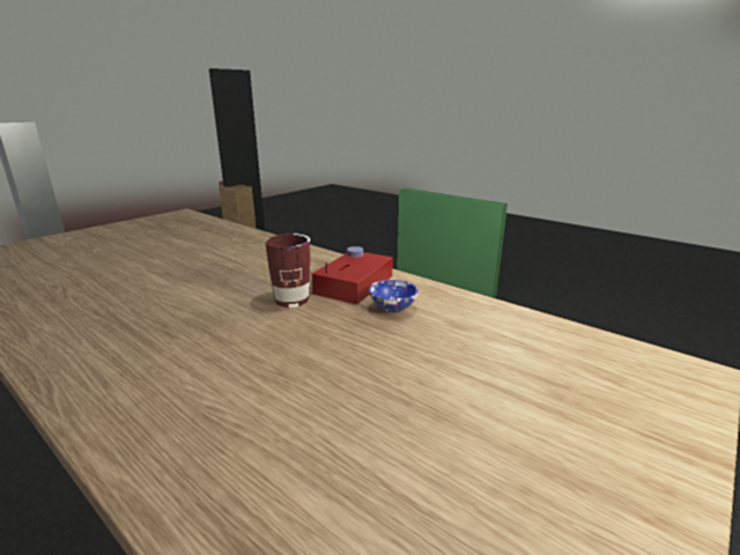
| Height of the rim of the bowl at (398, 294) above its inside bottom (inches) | 1.6 in |
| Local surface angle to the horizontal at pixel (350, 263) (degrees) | 2 degrees |
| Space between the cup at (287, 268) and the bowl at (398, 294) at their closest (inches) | 5.5 in |
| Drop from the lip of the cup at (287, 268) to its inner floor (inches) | 5.6 in |
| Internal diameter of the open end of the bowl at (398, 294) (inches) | 3.9 in |
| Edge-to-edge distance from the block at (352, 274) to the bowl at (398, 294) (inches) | 1.0 in |
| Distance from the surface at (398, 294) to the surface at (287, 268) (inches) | 10.1 in |
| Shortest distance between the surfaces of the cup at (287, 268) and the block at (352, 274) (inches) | 0.4 in |
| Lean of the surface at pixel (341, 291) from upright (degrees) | 0 degrees |
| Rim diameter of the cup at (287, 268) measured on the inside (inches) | 3.5 in |
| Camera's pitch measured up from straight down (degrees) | 67 degrees |
